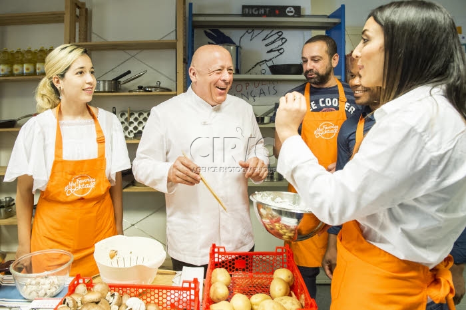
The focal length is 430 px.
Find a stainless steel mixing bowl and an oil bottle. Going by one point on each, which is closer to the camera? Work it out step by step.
Stainless steel mixing bowl: pixel (285, 215), depth ~ 133.8 cm
Oil bottle: pixel (40, 61), depth ~ 346.5 cm
Compare the depths: 133.8 < 346.5
Closer: stainless steel mixing bowl
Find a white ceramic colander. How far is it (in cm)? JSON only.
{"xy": [128, 259], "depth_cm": 158.0}
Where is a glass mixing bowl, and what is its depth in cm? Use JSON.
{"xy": [41, 273], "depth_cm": 143.3}
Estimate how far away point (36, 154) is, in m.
2.00
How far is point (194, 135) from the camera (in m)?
2.13
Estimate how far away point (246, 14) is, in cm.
340.5
